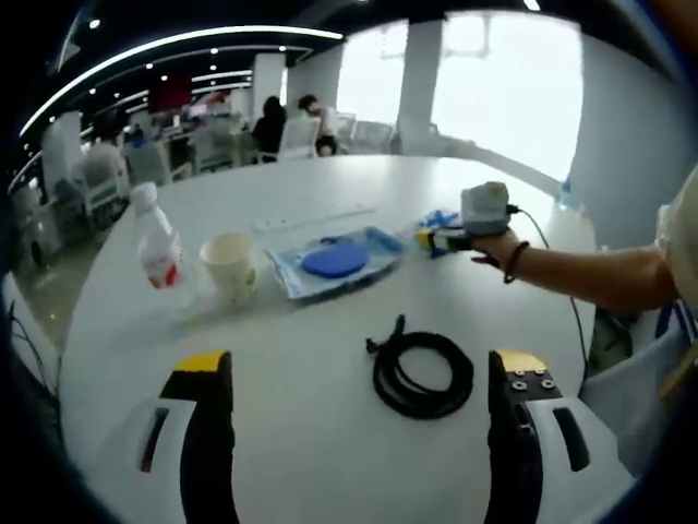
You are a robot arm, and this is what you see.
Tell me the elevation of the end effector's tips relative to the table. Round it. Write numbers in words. Eleven centimetres
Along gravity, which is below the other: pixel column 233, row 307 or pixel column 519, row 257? Pixel column 233, row 307
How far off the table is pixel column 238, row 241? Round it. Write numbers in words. Seven centimetres
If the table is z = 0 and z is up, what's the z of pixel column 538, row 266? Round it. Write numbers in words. Ten centimetres
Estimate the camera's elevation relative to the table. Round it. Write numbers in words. Twenty-two centimetres
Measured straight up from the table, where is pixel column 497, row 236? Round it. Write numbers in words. Ten centimetres
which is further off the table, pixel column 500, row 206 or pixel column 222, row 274 Pixel column 500, row 206
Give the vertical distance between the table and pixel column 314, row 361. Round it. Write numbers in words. Zero centimetres
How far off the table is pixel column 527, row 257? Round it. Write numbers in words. Ten centimetres
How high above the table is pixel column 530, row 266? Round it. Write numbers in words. Ten centimetres
